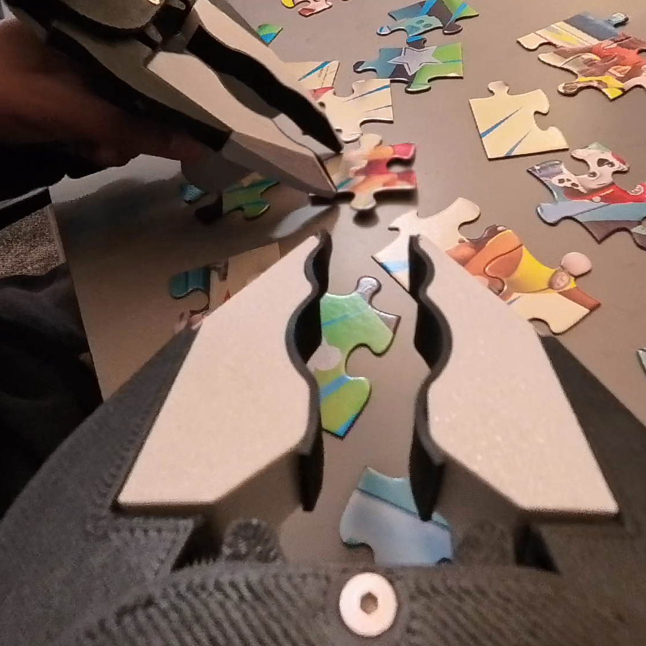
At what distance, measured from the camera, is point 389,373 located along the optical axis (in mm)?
195

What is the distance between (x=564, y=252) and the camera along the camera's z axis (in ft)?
0.674

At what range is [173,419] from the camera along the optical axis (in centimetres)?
8.0

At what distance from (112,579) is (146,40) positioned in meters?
0.207

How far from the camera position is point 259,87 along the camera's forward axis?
0.241 meters

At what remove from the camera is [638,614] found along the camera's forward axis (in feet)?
0.172

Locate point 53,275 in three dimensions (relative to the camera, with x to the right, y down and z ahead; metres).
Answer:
(-0.212, -0.041, 0.400)

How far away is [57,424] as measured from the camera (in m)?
0.228

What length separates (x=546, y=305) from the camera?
0.636ft

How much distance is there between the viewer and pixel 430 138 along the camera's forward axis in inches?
10.41

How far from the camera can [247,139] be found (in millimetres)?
211

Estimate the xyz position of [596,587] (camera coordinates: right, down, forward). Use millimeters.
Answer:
(32, 31, 55)

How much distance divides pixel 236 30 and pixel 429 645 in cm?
26.2

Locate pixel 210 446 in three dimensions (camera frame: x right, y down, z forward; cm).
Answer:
(-1.6, 1.8, 7.5)
